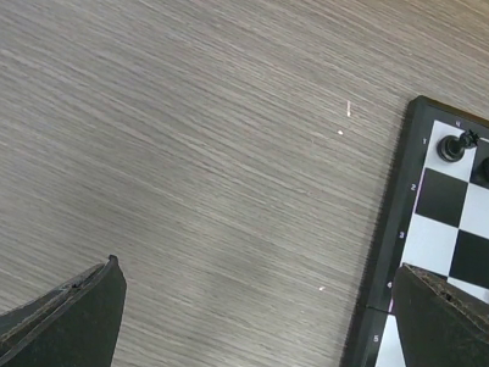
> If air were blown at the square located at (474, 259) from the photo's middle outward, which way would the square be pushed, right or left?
right
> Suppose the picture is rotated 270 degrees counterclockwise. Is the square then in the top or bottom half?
bottom
